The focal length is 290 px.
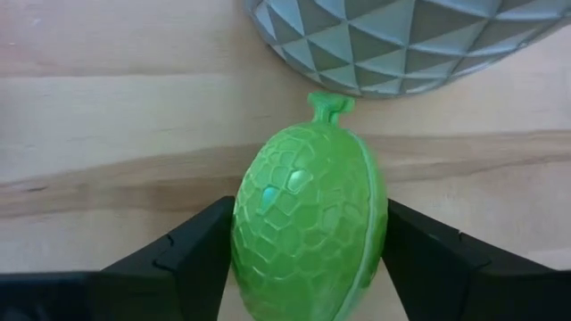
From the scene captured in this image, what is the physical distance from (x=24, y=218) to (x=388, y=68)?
14.5 centimetres

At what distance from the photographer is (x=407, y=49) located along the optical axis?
0.08 meters

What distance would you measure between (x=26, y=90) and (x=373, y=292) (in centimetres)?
16.7

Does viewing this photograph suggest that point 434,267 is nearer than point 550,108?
Yes

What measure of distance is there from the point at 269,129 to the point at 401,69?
0.190 ft

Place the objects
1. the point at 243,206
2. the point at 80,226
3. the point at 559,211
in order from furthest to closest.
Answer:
the point at 559,211
the point at 80,226
the point at 243,206

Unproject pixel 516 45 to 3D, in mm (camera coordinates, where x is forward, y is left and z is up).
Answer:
(77, -63, 31)

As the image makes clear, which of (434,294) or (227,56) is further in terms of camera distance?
(227,56)

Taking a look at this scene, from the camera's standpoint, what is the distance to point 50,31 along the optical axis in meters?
0.12

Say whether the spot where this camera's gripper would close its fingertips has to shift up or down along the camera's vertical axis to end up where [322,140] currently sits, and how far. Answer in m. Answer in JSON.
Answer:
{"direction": "up", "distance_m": 0.025}

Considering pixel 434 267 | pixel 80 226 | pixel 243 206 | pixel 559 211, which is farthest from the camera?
pixel 559 211

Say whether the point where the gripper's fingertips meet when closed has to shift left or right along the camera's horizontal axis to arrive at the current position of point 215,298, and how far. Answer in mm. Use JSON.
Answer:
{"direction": "left", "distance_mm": 30}

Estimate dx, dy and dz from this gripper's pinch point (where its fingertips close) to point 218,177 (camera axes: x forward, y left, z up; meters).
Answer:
(0.012, 0.038, 0.011)

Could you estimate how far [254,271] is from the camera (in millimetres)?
84

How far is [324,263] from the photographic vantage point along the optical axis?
79 millimetres

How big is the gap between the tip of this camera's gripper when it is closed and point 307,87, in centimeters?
5.5

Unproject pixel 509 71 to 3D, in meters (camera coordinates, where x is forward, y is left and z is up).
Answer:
(0.144, -0.114, 0.044)

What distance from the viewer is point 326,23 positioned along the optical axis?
0.08 m

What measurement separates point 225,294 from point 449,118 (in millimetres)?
128

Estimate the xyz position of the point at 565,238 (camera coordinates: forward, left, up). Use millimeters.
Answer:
(137, -134, -38)

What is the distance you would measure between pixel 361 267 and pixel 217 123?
8.0 cm

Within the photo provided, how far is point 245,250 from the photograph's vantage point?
0.09 meters

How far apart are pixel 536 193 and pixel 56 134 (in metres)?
0.22

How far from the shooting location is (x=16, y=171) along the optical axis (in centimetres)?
11.3

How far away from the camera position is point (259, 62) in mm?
129

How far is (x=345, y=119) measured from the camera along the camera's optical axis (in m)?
0.13
